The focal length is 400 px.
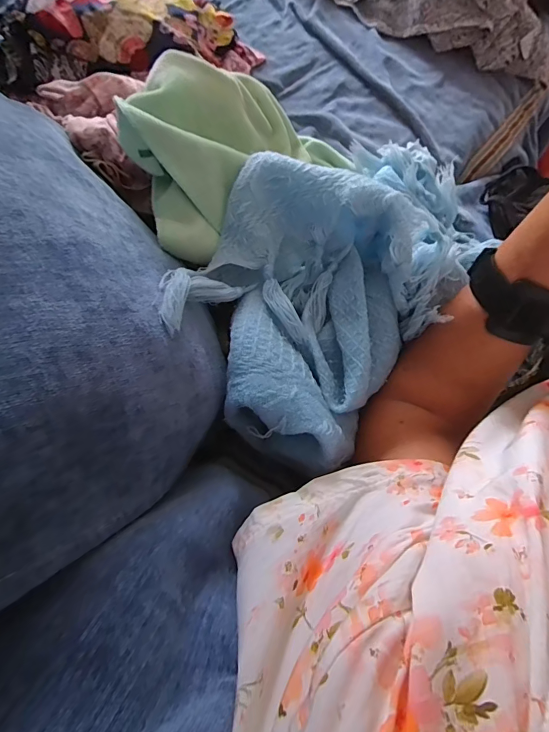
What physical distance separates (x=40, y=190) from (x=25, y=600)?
0.643 feet

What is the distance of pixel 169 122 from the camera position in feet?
0.86

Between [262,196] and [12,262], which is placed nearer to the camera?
[12,262]

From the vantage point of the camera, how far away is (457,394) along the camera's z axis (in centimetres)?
27.2

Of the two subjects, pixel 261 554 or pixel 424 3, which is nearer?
pixel 261 554

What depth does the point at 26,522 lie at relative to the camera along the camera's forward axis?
14.4cm

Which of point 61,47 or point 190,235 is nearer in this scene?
point 190,235

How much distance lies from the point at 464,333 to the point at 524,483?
4.37 inches

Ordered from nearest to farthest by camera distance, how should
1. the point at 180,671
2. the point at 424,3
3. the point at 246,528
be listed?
the point at 180,671, the point at 246,528, the point at 424,3

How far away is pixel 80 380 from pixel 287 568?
125 mm

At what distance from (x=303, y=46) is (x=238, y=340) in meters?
0.47

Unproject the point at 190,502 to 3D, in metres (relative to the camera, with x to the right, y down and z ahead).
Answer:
(-0.046, 0.075, 0.218)

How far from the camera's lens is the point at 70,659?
0.482ft

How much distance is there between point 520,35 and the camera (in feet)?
1.55

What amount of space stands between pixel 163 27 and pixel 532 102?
1.513 feet

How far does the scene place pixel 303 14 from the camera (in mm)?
521

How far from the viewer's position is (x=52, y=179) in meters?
0.23

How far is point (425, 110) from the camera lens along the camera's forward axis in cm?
46.6

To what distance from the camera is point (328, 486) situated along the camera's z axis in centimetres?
22.6

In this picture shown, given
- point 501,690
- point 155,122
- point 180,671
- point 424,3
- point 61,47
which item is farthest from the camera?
point 424,3

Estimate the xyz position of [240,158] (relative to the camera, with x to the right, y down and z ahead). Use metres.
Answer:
(-0.024, -0.148, 0.285)

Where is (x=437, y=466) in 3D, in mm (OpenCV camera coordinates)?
(98, 61, 239)

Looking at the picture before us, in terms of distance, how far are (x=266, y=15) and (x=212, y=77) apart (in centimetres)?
34.9
